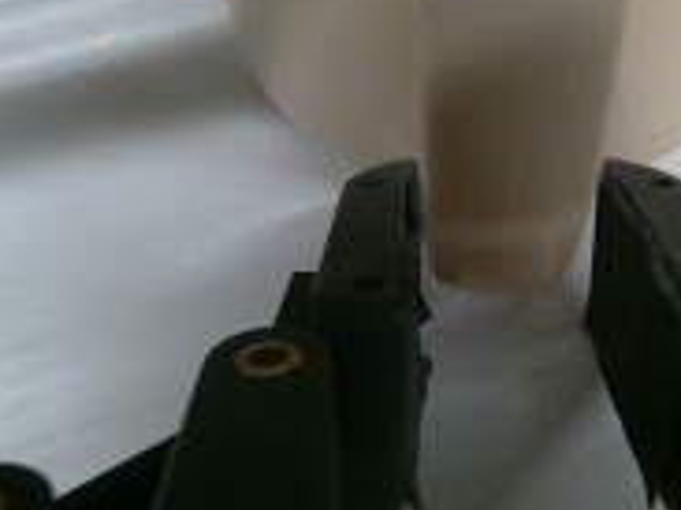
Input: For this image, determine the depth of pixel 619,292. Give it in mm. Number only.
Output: 85
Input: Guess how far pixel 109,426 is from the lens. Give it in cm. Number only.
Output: 11.5
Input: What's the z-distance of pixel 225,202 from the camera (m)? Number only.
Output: 0.128
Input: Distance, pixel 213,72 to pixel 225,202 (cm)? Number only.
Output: 2.6
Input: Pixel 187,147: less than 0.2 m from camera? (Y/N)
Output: Y
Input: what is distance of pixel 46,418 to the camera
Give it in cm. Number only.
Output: 11.7
